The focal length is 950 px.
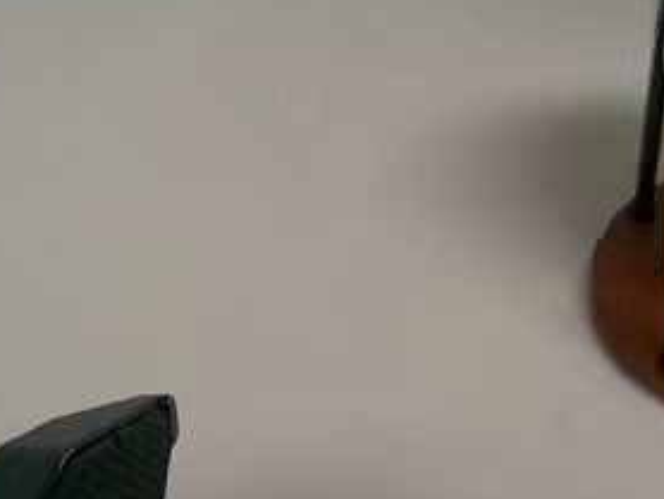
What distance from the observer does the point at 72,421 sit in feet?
0.30

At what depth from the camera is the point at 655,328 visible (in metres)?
0.28

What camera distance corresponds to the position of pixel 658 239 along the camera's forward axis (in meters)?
0.30

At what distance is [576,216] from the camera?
32.1 centimetres

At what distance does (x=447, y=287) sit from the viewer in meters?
0.31

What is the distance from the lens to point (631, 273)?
11.47 inches
